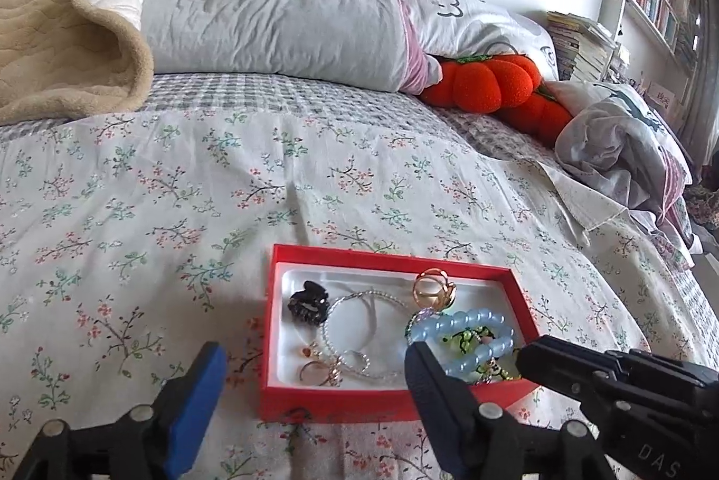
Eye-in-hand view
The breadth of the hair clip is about 0.023m.
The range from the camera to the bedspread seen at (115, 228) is 0.269m.
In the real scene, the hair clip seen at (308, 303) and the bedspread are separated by 0.213m, point to point.
